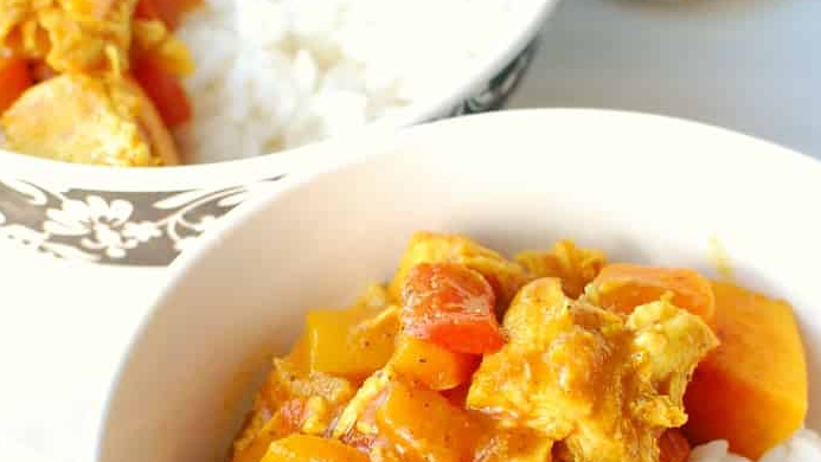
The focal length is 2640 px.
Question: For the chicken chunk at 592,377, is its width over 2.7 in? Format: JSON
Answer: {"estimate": false}

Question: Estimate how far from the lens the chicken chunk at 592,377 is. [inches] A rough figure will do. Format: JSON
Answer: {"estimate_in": 17}

